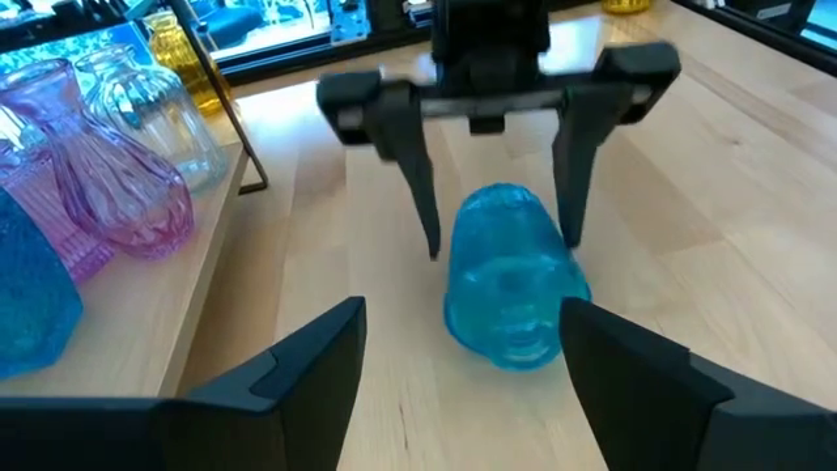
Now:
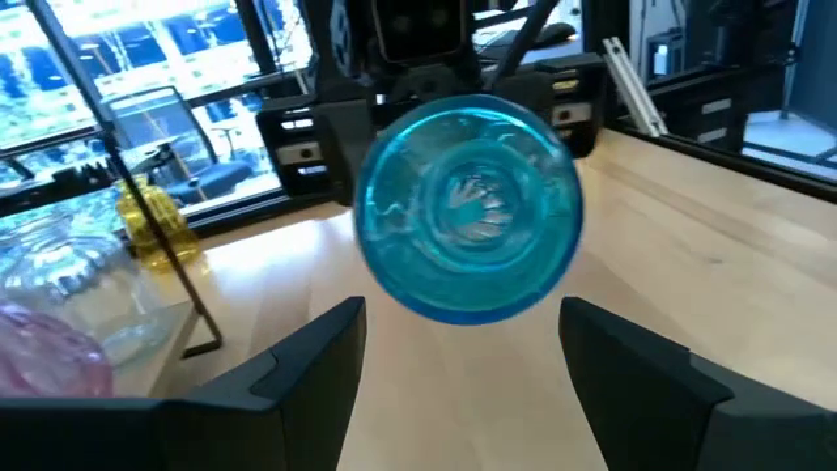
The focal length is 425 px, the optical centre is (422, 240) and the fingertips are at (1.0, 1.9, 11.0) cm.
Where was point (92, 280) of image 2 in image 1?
[161, 112]
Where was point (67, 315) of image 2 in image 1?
[145, 140]
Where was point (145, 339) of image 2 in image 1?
[210, 171]
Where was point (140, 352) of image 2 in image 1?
[207, 182]
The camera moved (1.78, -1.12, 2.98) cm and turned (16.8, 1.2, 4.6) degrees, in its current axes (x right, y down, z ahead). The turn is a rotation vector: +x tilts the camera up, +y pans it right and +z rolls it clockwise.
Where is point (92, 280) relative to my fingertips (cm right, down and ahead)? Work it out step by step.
Match in image 1: (161, 112)
Lens distortion: small
With the camera's turn undone = (161, 112) rotated by (-16.8, -1.2, -4.6) degrees = (154, 260)
Shift in x = 154 - 92 = 62 px
Pixels from centre = 154 - 422 = -268 px
Depth = (focal length × move right - pixels from centre × move ahead) / shift = (425 × 1.78 - (-268) × 2.98) / 62 = (756.5 - (-798.64)) / 62 = 1555.14 / 62 = 25.1 cm
Right of the camera ≈ -19.8 cm
Down from the camera ≈ 2.4 cm
Offset = (right, down, depth) - fingertips = (-19.8, 2.4, 25.1) - (1.0, 1.9, 11.0) = (-20.8, 0.5, 14.1) cm
Is that point where the fingertips would close? no
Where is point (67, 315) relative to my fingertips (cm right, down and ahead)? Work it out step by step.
Match in image 1: (145, 140)
Lens distortion: small
With the camera's turn undone = (145, 140) rotated by (-16.8, -1.2, -4.6) degrees = (135, 289)
Shift in x = 135 - 67 = 68 px
Pixels from centre = 135 - 422 = -287 px
Depth = (focal length × move right - pixels from centre × move ahead) / shift = (425 × 1.78 - (-287) × 2.98) / 68 = (756.5 - (-855.26)) / 68 = 1611.76 / 68 = 23.7 cm
Right of the camera ≈ -20.1 cm
Down from the camera ≈ 4.3 cm
Offset = (right, down, depth) - fingertips = (-20.1, 4.3, 23.7) - (1.0, 1.9, 11.0) = (-21.1, 2.4, 12.7) cm
Is that point where the fingertips would close? no
